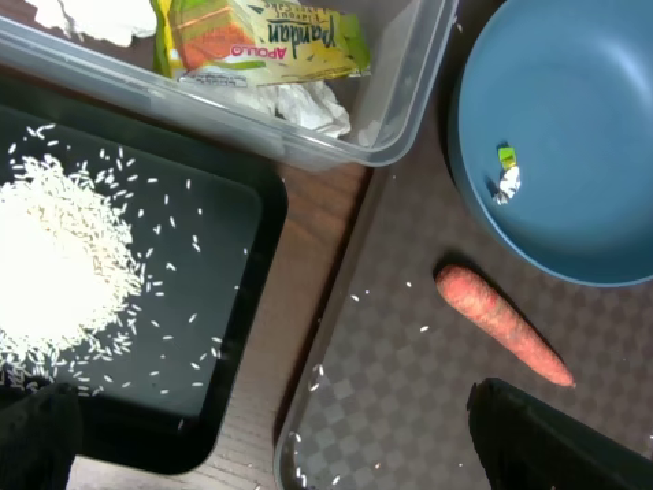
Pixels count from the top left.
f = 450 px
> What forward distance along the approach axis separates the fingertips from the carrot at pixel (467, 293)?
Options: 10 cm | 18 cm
18 cm
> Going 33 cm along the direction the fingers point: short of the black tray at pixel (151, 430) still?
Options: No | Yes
No
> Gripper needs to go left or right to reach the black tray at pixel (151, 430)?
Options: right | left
left
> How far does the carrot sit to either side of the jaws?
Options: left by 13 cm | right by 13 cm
right by 13 cm
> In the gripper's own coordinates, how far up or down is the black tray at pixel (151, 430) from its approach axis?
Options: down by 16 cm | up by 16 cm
down by 16 cm
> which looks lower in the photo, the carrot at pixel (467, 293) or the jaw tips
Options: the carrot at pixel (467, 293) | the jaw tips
the jaw tips
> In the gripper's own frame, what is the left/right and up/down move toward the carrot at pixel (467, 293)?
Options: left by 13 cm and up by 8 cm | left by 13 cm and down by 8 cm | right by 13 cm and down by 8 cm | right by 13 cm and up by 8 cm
right by 13 cm and down by 8 cm
